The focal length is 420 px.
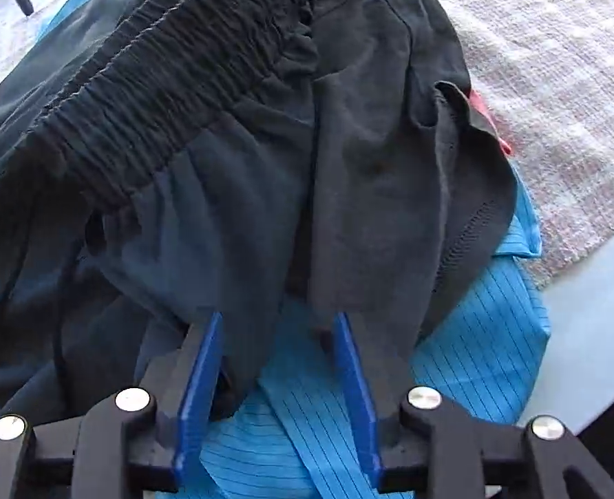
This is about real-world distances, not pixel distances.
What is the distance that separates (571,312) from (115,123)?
24.3 centimetres

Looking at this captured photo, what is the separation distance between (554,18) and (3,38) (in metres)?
0.615

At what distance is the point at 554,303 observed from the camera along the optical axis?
0.671 feet

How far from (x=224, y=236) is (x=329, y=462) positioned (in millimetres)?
108

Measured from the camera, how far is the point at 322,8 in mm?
194

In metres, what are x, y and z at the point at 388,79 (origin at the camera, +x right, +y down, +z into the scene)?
(0.037, -0.075, 0.175)

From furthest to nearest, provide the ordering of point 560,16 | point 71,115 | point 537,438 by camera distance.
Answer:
point 560,16 → point 71,115 → point 537,438

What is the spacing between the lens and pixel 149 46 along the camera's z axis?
14.2cm

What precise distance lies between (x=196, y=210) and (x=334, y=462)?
0.397 feet

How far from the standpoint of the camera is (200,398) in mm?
85

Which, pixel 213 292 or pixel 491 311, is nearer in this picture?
pixel 213 292

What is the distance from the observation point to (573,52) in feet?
0.893

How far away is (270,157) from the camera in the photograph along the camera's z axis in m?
0.160

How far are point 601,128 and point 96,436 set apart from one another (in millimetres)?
329

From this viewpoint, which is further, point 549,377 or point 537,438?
point 549,377

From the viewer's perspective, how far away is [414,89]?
0.177 metres

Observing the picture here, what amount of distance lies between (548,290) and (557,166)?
84mm

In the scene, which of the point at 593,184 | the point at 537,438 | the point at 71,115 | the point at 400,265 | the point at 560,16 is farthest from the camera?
the point at 560,16

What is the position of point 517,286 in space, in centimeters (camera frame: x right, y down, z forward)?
(10.0, 1.9, 18.3)

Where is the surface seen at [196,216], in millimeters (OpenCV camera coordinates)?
(-40, -12, 151)

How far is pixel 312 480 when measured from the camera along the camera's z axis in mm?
167

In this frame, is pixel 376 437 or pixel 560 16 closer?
pixel 376 437

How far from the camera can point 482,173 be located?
186mm
